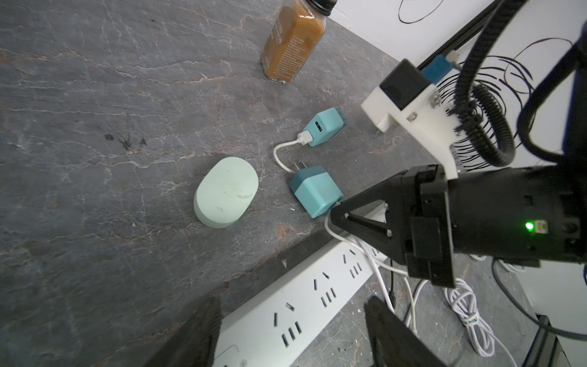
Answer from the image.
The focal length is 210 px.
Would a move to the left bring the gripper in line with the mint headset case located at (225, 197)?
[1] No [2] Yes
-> 2
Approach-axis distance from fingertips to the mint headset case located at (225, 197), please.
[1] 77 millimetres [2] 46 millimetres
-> 1
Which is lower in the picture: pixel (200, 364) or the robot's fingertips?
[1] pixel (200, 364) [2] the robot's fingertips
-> 1
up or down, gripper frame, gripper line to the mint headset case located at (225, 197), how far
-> 8 millimetres up.
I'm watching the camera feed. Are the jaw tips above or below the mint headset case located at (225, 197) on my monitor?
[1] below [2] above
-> 1
